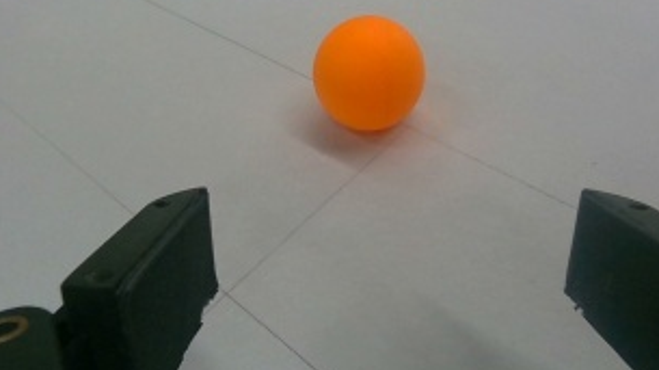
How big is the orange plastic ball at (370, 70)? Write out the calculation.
True size ≈ 3.8 cm
Opposite edges: (328, 113), (408, 33)
Size in pixels = √((408 − 328)² + (113 − 33)²) = 113 px
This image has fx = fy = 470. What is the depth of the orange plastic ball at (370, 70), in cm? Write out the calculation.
Depth = focal length × true size / size in pixels = 470 × 3.8 / 113 = 15.8 cm
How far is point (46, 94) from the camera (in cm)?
20.2
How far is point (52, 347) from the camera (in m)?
0.056
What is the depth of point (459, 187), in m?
0.161
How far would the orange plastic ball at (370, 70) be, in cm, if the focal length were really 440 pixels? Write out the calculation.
Depth = focal length × true size / size in pixels = 440 × 3.8 / 113 = 14.8 cm
